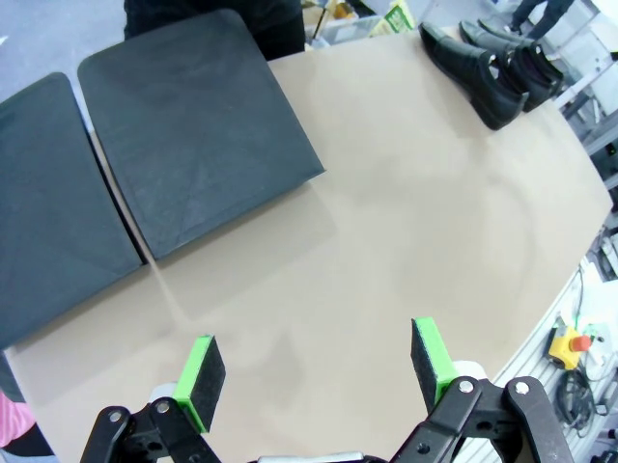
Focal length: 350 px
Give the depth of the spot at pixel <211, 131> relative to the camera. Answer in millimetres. about 358 mm
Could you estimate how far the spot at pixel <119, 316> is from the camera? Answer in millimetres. about 353 mm
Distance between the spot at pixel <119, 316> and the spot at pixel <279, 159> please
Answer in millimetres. about 257 mm
